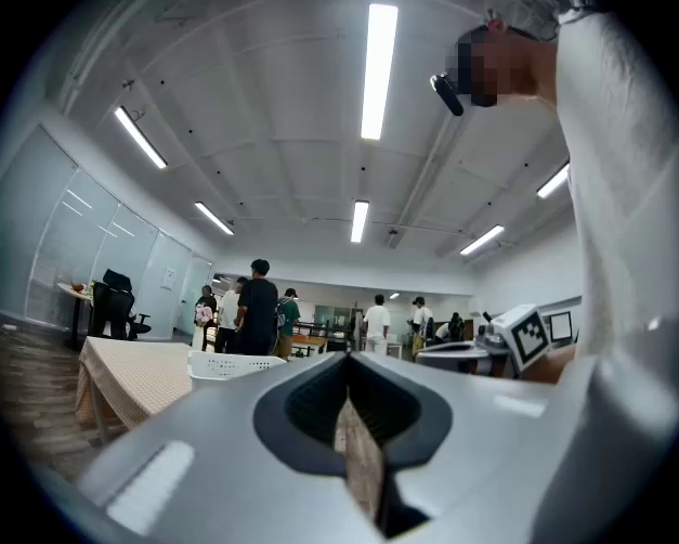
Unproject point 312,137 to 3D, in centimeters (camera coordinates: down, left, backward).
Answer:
(-208.2, 42.4, -207.5)

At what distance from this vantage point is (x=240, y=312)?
160.3 cm

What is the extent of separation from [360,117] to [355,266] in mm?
3261

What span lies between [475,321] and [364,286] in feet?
12.125

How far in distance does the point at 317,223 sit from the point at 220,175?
2.608 metres

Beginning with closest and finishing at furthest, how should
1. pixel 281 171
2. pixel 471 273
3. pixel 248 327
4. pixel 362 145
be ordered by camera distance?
pixel 248 327
pixel 362 145
pixel 281 171
pixel 471 273

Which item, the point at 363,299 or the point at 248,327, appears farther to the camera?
the point at 363,299

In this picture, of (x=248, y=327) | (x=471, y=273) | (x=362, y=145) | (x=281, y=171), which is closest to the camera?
(x=248, y=327)

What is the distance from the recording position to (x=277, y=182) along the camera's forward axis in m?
2.916

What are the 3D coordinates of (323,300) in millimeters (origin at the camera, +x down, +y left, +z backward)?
(905, 511, -5074)

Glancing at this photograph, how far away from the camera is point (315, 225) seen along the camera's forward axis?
14.378ft

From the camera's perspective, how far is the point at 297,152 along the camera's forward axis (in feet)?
7.731

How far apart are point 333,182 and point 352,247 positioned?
6.247ft

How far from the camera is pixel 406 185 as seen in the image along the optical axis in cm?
270.5

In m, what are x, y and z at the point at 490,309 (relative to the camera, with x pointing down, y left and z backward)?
(1.091, -4.308, -3.632)

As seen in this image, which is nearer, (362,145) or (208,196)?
(362,145)

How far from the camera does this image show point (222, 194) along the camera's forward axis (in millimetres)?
2992

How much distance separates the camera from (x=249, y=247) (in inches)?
173.71

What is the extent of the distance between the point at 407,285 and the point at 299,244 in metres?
3.178

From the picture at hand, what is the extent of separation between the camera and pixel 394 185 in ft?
9.048

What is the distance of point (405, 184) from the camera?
2.684m

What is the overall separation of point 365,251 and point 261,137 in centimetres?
350.3
